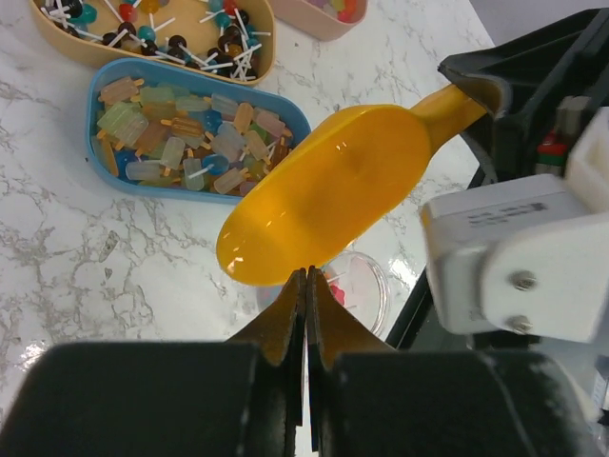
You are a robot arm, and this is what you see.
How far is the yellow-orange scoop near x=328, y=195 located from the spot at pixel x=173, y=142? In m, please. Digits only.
0.184
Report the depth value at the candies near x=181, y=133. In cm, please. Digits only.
31.9
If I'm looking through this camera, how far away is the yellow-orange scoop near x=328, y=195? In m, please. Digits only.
0.194
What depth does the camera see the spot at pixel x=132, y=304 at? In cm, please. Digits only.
30.8
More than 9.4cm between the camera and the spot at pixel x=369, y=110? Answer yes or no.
yes
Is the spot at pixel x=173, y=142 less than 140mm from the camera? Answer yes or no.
no
